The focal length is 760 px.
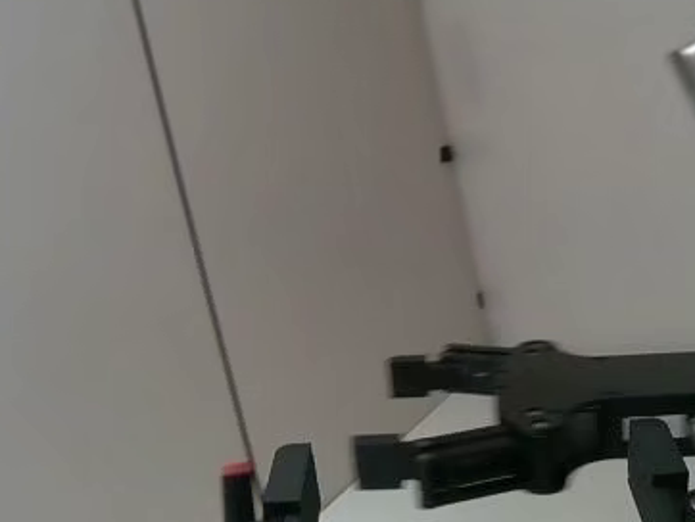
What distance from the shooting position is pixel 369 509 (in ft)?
2.067

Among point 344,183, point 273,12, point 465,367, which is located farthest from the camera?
point 344,183

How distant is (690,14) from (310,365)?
48.8 cm

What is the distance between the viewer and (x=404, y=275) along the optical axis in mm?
782

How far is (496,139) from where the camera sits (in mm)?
835

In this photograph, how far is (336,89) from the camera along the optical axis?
0.704m

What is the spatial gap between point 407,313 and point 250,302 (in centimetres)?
22.8

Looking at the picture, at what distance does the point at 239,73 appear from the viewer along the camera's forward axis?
1.977ft

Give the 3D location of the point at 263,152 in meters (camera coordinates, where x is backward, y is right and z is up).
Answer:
(-0.625, -0.067, 0.089)

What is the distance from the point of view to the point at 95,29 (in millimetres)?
500

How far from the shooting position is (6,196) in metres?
0.452

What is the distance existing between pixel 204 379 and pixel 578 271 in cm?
45.6

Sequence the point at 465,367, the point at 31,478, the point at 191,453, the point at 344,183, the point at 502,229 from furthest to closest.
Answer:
the point at 502,229
the point at 344,183
the point at 191,453
the point at 31,478
the point at 465,367

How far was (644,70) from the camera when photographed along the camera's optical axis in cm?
72.4

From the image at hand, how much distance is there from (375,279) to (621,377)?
1.496 ft

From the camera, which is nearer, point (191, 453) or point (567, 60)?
point (191, 453)

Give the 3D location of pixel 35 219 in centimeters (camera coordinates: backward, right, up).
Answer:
(-46.4, -18.0, 2.5)

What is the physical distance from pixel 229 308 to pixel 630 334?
0.469 m

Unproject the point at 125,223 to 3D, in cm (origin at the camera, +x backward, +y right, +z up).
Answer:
(-51.5, -14.3, 2.5)

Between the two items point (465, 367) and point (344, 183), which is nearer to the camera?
point (465, 367)

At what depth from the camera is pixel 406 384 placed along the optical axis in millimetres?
360

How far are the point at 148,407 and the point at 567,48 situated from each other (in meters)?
0.535

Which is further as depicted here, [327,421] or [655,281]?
[655,281]
